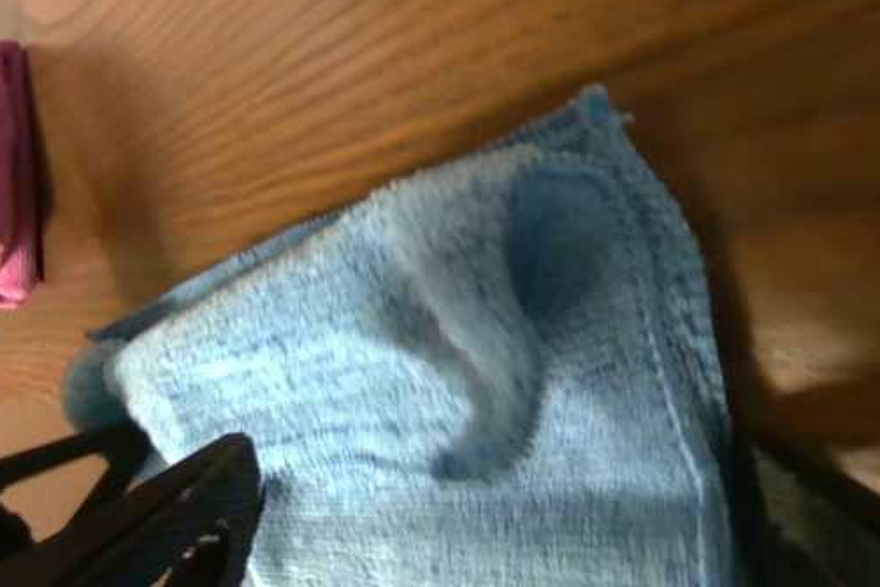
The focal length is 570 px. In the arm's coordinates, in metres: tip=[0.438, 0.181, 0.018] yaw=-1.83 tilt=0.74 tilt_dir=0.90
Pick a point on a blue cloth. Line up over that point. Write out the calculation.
Blue cloth: pixel (459, 392)
Where the gripper would land: (551, 439)
Offset right in the image ≈ -0.018 m
Offset up in the image ≈ 0.007 m
Image right, in the arm's axes = (cos(yaw), sin(yaw)) = (cos(-1.83), sin(-1.83)) = (-0.256, -0.967)
Image up, in the arm's axes = (-sin(yaw), cos(yaw)) = (0.967, -0.256)
Move = offset right × image right + offset up × image up = -0.018 × (-0.256, -0.967) + 0.007 × (0.967, -0.256) = (0.011, 0.016) m
Goal = tip + move = (0.438, 0.181) + (0.011, 0.016) = (0.449, 0.197) m
Length of the move = √(0.011² + 0.016²) = 0.019 m
Lined up before moving (within 0.02 m)? 0.019 < 0.02, so yes
